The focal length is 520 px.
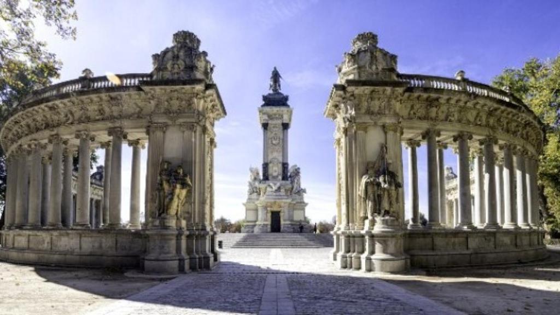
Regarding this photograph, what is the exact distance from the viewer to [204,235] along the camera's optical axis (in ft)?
80.8

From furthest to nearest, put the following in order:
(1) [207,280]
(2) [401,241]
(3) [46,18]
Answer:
(2) [401,241] → (1) [207,280] → (3) [46,18]

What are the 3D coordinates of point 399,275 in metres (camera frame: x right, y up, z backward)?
(5.03, -4.96, -21.70)

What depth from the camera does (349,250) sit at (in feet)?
80.2

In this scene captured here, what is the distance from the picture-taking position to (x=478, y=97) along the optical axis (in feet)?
86.5

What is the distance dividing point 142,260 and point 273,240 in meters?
23.2

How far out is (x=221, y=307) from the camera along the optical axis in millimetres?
13445

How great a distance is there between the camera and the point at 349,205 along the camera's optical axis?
24328 millimetres

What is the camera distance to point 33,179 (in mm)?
29906

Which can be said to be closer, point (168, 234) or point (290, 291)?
point (290, 291)

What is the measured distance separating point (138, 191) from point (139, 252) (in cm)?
479

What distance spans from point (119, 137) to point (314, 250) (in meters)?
19.2

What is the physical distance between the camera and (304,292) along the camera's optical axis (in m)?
16.2

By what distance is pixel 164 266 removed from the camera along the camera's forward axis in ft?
72.1

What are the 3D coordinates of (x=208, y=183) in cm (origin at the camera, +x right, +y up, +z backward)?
(-370, -135, -2672)

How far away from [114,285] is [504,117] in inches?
882

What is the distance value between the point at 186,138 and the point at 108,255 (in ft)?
22.0

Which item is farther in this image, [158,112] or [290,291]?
[158,112]

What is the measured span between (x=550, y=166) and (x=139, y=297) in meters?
34.6

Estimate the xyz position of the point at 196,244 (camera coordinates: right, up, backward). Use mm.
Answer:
(-3930, -4083, -24141)

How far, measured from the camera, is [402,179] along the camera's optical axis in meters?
24.1

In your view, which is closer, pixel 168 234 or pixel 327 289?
pixel 327 289

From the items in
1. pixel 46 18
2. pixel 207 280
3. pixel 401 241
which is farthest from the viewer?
pixel 401 241
